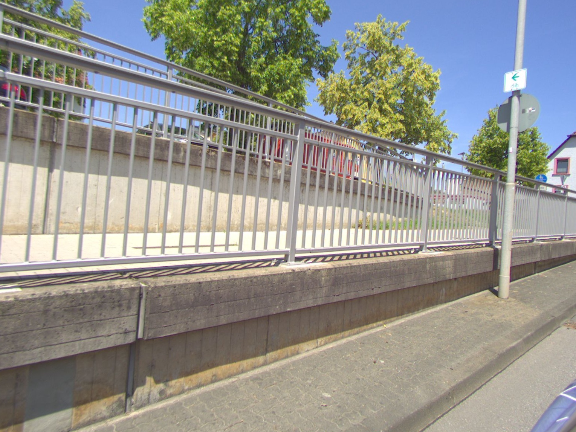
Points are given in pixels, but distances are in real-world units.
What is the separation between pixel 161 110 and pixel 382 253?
10.1ft

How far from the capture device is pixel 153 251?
384 cm

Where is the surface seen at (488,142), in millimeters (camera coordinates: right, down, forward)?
(14581, -5158, 27950)

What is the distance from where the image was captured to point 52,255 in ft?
10.4

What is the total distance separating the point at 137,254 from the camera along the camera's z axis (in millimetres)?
3538

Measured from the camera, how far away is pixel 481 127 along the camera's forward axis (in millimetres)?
28983

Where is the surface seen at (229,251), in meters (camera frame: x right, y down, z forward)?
(-0.65, 0.37, 4.15)

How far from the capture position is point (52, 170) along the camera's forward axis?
16.6 feet

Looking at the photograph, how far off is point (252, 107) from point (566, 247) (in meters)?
9.44

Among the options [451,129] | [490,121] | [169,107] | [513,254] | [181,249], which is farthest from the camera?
[490,121]

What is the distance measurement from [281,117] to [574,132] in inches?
1879

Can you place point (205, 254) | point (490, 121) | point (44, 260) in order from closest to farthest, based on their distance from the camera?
point (44, 260), point (205, 254), point (490, 121)

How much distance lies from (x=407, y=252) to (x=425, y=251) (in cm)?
33

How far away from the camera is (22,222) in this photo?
4866 mm

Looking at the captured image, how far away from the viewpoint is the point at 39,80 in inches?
77.9

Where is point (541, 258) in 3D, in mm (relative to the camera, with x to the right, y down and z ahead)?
(5136, 831, 7865)

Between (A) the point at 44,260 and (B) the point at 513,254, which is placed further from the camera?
(B) the point at 513,254

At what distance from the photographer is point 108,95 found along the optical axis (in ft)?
7.32

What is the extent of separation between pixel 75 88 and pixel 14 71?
0.30m

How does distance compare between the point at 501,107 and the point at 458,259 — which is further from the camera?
the point at 501,107

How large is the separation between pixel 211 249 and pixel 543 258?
7147mm

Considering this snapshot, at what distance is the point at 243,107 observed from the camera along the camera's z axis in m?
2.94

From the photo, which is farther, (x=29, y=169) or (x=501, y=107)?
(x=501, y=107)
